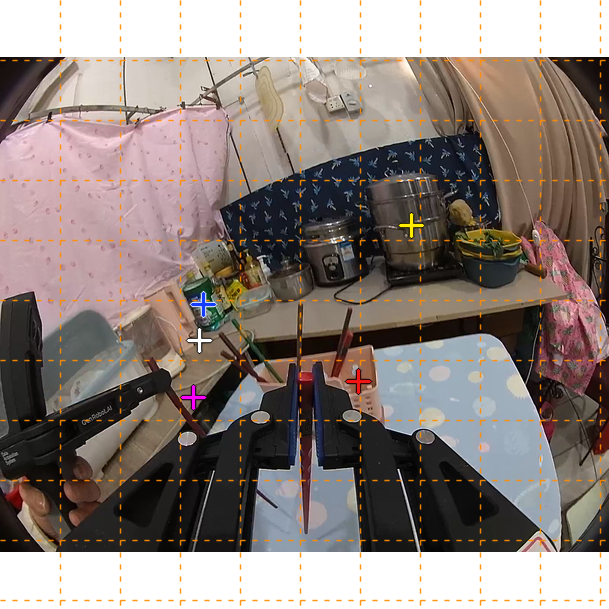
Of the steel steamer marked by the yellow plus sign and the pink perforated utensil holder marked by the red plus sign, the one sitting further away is the steel steamer.
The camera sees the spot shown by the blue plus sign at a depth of eighty-eight centimetres.
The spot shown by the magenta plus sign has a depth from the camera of fifty-one centimetres.
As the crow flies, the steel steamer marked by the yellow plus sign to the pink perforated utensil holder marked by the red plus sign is fifty-three centimetres.
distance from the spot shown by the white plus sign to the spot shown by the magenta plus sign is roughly thirty-five centimetres
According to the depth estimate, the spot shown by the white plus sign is eighty-one centimetres from the camera.
